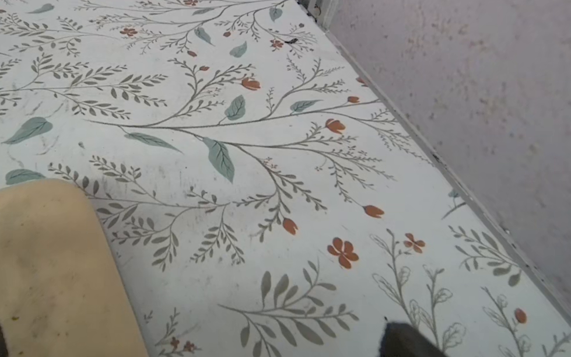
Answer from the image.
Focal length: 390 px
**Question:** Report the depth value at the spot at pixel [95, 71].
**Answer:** 0.286 metres.

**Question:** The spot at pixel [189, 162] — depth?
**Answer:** 0.252 metres.

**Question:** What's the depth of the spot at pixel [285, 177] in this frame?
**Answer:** 0.267 metres.

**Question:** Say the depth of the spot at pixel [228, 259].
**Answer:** 0.216 metres.

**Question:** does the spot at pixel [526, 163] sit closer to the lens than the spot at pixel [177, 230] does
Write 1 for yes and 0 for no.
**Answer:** 0

